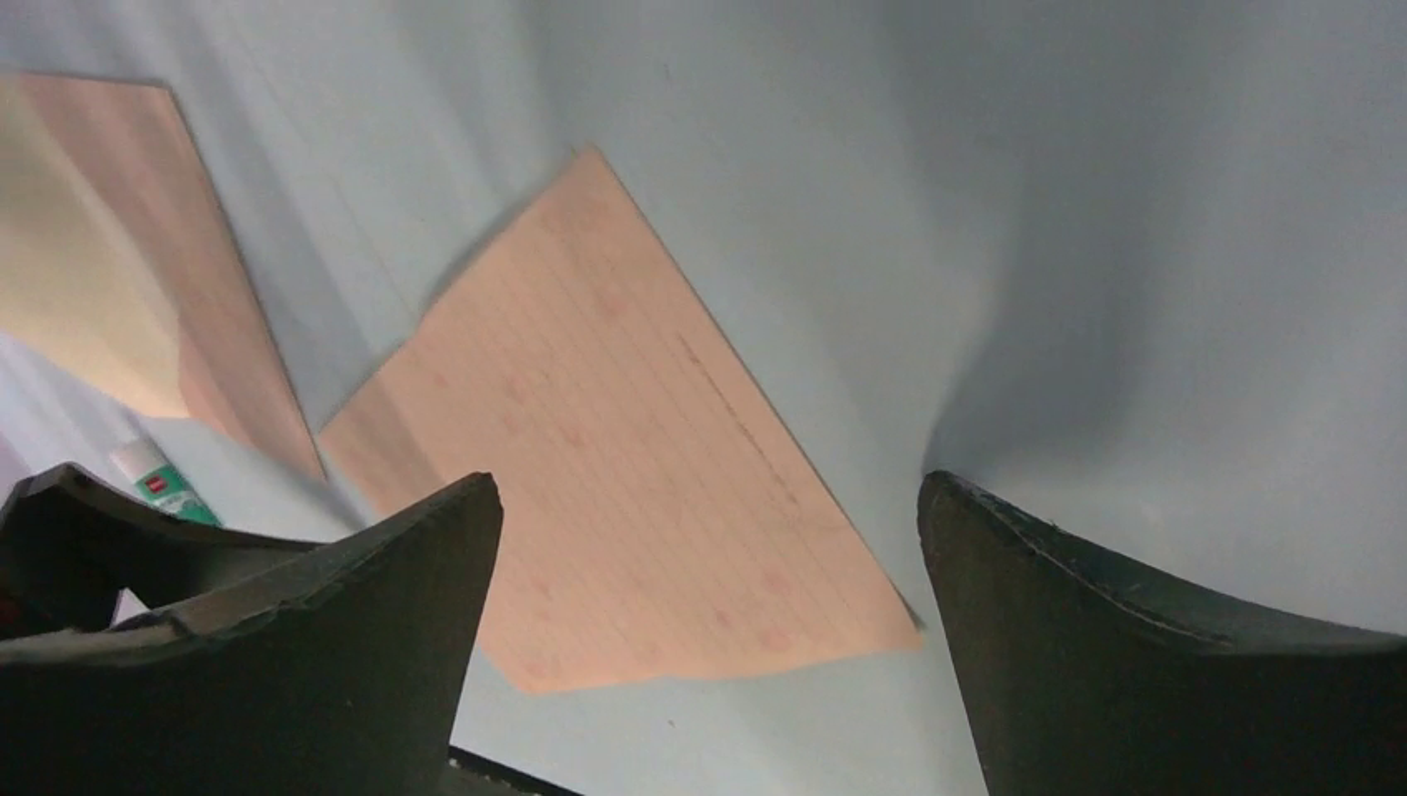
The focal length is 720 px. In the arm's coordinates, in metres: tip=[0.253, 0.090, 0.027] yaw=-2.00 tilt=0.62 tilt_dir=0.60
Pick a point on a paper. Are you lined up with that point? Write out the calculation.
Paper: pixel (691, 571)
Going straight down, the gripper lands at: (760, 426)
Error right in the picture ≈ -0.019 m
Error up in the picture ≈ -0.058 m
Picture right, in the arm's axes = (cos(yaw), sin(yaw)) = (cos(-2.00), sin(-2.00)) = (-0.416, -0.909)
Picture up, in the arm's axes = (-sin(yaw), cos(yaw)) = (0.909, -0.416)
Move = error right × picture right + error up × picture up = -0.019 × (-0.416, -0.909) + (-0.058) × (0.909, -0.416) = (-0.045, 0.041) m
New position = tip + move = (0.253, 0.090) + (-0.045, 0.041) = (0.208, 0.131) m
Distance to move = √((-0.045)² + 0.041²) = 0.061 m
Lined up (within 0.02 m)? 0.061 ≥ 0.02, so no
